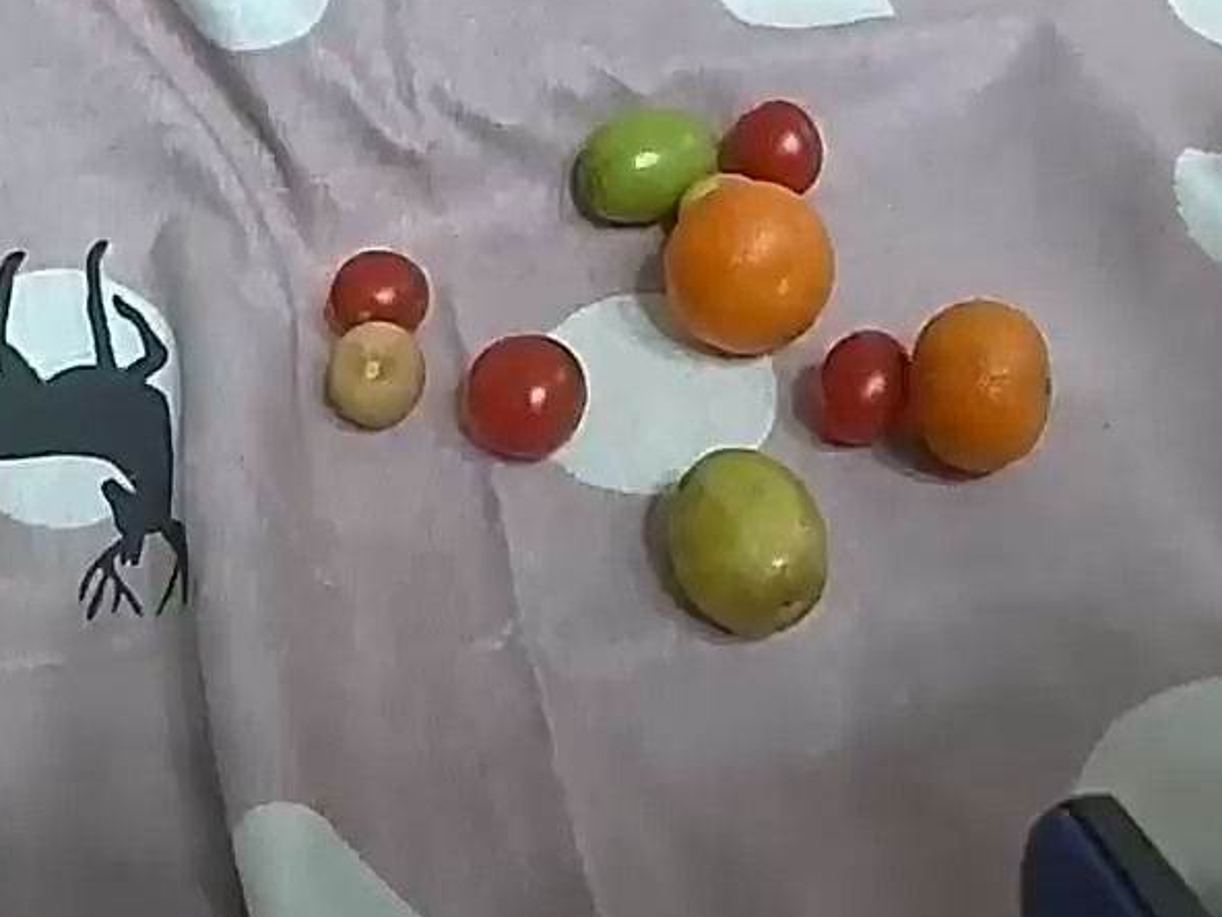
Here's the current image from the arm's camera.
### Suppose each object is pasted where the other one was. Is the larger orange located at (x=742, y=248) now to the left or right of the red tomato located at (x=525, y=397)?
left

### If this photo were turned upside down, would the red tomato located at (x=525, y=397) show up to the right or left of the larger orange located at (x=742, y=248)?
right

